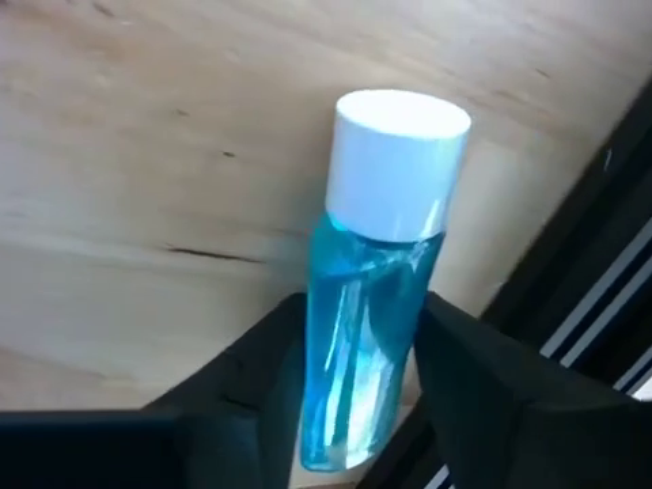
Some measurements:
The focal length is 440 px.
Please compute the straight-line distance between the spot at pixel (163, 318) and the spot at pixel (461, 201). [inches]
3.0 in
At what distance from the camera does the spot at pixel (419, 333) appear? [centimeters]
9.7 cm
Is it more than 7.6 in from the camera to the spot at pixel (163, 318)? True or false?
false
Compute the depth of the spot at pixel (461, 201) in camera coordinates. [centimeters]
10.9 cm
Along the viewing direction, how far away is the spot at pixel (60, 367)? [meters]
0.096 m
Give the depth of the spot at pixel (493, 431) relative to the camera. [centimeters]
6.7 cm
